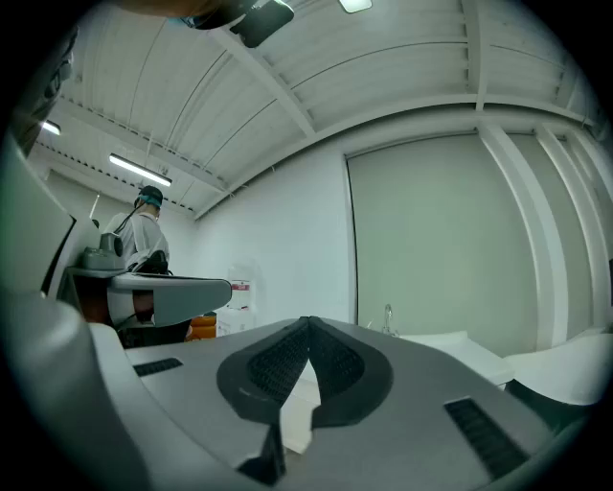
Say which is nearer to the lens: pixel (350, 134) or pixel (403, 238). Pixel (403, 238).
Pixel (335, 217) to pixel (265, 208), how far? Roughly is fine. About 36 in.
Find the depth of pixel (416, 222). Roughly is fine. About 37 in.
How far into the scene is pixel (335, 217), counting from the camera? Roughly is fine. About 45 in.
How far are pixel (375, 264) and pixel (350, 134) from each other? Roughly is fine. About 51 in.
